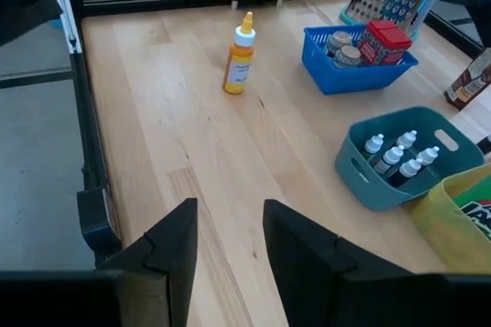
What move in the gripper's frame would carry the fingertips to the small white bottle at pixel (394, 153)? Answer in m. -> Move 0.220 m right, 0.062 m down and 0.245 m forward.
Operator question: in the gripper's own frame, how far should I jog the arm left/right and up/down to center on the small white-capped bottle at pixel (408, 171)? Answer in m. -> Go 0.235 m right and 0.080 m down.
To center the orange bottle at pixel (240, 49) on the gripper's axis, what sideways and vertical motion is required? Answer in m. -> Aligning the claw with the orange bottle at pixel (240, 49) in the gripper's frame takes 0.035 m right and 0.058 m up.
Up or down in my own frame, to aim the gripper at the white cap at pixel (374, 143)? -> In the gripper's frame, the vertical direction toward the white cap at pixel (374, 143) is down.
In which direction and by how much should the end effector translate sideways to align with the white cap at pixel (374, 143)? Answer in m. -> Probably 0.201 m right.
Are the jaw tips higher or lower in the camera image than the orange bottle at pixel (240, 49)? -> The jaw tips are lower in the camera image.
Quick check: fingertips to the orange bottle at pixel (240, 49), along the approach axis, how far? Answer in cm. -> Around 32.7 cm to go.
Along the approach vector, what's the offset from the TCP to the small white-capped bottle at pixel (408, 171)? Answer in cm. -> About 23.3 cm along the axis.
